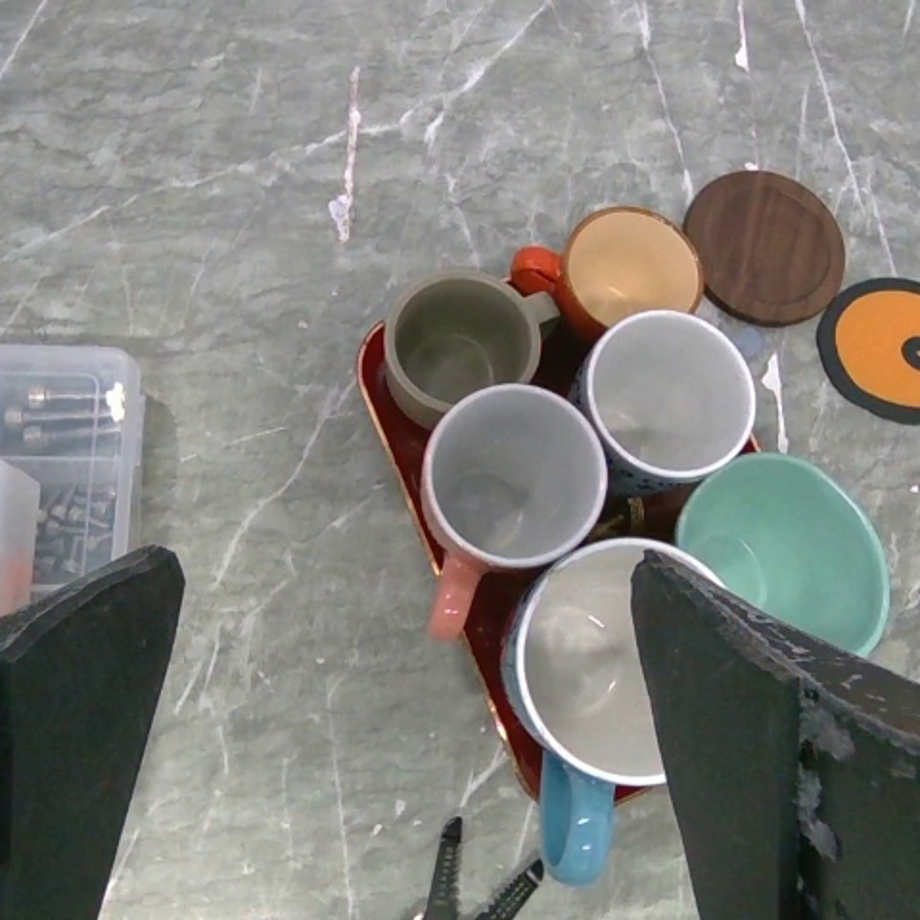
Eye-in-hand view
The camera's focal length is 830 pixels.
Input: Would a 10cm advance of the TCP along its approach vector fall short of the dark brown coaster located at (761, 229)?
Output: yes
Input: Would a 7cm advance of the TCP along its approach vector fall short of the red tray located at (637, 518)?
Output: yes
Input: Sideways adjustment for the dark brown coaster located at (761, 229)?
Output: The sideways correction needed to align the end effector with the dark brown coaster located at (761, 229) is 17.8cm right.
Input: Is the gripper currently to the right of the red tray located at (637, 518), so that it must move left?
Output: no
